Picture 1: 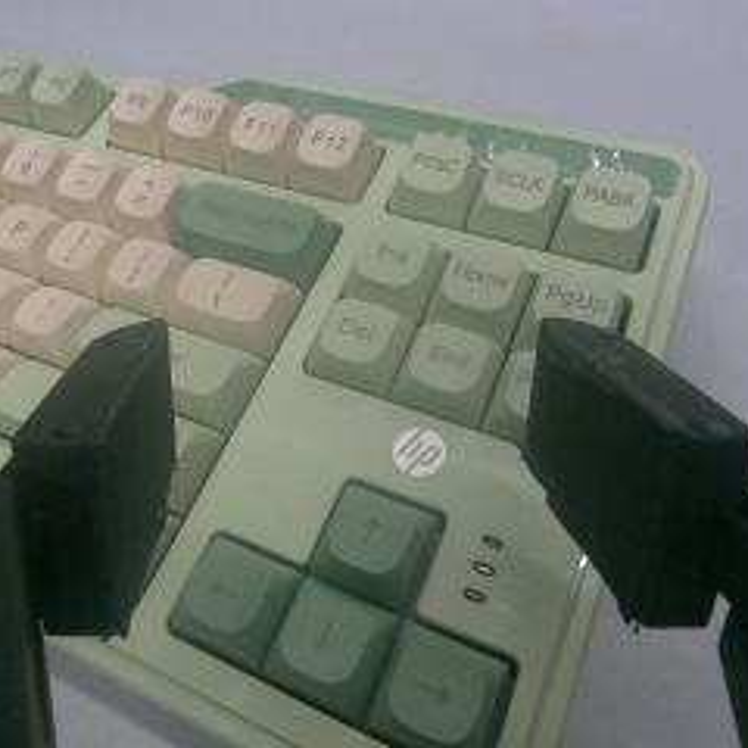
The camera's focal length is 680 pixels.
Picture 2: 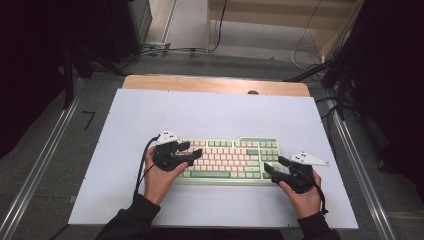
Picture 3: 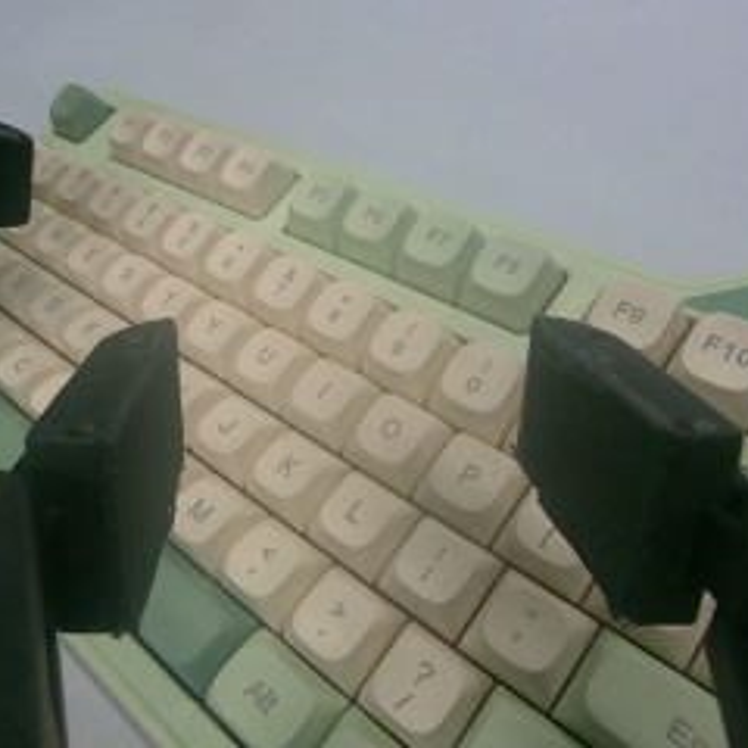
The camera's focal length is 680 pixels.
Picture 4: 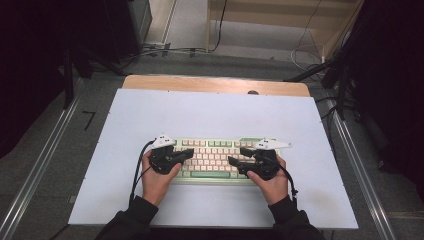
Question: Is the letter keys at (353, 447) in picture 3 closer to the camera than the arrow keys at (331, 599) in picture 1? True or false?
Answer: False

